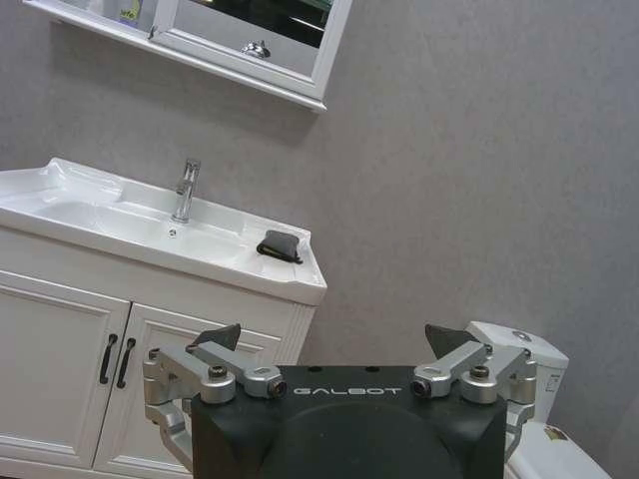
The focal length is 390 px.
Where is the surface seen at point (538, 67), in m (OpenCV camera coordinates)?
(0.736, -0.570, 1.244)

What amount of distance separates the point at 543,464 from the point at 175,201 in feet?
4.589

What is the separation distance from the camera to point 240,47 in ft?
3.443

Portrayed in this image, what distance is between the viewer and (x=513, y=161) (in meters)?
1.308

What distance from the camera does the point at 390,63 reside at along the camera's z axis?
3.890 ft

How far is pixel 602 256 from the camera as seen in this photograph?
1436mm

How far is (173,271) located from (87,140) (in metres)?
0.629

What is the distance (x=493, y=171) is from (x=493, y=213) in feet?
0.477

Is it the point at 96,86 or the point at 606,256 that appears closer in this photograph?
the point at 96,86

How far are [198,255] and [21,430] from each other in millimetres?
552

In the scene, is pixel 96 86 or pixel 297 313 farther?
pixel 96 86

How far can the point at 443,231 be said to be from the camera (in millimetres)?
1332

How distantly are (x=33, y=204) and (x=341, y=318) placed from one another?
96.0 cm

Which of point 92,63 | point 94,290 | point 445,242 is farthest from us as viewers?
point 445,242

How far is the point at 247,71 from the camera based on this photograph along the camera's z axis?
3.400 feet

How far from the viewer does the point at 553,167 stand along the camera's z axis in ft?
4.366

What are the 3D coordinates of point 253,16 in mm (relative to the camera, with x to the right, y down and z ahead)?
(-162, -609, 1035)

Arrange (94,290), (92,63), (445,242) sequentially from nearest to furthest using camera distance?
(94,290) → (92,63) → (445,242)

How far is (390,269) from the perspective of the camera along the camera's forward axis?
1.343 metres

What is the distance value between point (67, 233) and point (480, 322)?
133.0 centimetres

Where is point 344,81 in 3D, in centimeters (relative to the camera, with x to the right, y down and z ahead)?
(9.7, -49.3, 118.2)

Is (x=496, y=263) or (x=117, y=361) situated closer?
(x=117, y=361)

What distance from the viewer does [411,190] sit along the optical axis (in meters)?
1.286
